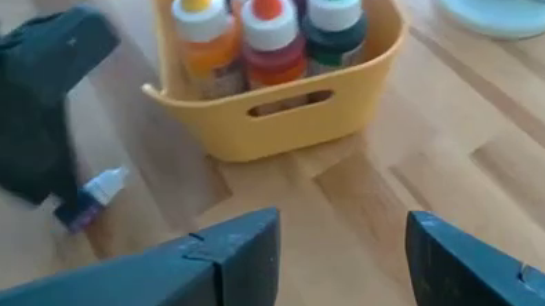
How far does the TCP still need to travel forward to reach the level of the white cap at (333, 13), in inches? About 5.5 in.
